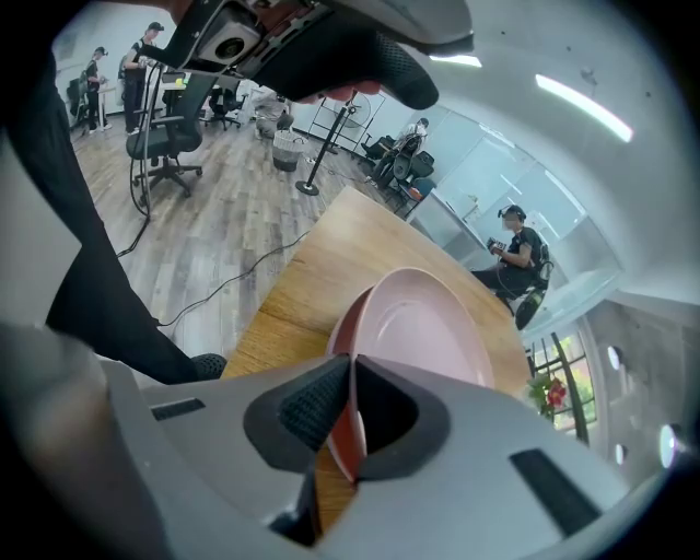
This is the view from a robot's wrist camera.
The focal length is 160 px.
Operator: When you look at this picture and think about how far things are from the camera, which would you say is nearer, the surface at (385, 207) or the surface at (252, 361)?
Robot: Looks like the surface at (252, 361).
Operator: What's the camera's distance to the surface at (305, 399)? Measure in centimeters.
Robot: Looks like 6.5 cm.
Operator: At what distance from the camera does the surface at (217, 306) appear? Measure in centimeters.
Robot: Estimated at 72.5 cm.
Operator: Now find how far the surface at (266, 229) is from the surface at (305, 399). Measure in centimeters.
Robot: 135.5 cm
